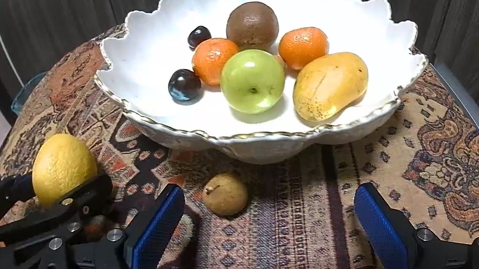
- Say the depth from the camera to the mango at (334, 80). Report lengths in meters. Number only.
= 0.162
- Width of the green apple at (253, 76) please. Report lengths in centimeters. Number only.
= 4.5
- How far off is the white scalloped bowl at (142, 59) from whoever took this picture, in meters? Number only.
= 0.204
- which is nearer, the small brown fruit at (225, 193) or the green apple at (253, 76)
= small brown fruit
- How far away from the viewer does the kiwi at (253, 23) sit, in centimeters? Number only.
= 21.3
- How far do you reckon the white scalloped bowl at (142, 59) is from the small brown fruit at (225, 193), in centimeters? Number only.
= 16.3
